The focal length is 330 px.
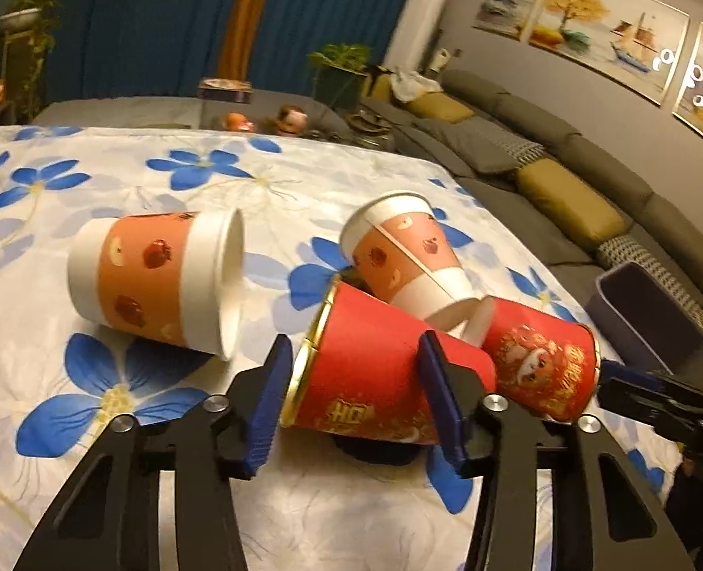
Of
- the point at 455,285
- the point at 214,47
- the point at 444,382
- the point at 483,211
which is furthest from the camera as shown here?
the point at 214,47

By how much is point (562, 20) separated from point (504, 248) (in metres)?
2.606

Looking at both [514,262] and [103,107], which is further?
[103,107]

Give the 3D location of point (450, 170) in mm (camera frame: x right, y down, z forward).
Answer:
(500, -573, 1527)

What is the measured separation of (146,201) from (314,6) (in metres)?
3.123

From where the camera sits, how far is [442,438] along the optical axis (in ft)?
0.269

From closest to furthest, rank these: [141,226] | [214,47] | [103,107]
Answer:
1. [141,226]
2. [103,107]
3. [214,47]

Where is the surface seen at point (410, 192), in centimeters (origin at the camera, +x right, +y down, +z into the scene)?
(3.7, -5.9, 20.1)

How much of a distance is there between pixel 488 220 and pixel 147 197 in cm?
40.2

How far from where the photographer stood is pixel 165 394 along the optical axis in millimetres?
131

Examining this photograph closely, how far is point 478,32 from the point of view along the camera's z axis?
2149 mm

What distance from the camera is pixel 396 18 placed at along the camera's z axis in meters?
2.483

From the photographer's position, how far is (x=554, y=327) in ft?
0.497

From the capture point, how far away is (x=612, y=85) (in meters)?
1.333

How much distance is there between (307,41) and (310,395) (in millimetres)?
3269

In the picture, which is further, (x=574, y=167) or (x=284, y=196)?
(x=574, y=167)

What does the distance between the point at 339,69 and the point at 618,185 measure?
5.345 feet

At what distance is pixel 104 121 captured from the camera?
160.1 cm

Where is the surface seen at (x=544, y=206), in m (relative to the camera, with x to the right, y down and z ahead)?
(1.047, -0.412, 1.523)

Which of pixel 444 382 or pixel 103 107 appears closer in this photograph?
pixel 444 382

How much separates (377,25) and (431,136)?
1.817 metres

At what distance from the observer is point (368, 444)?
14.8 cm

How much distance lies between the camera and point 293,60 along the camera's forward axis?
2.512 m
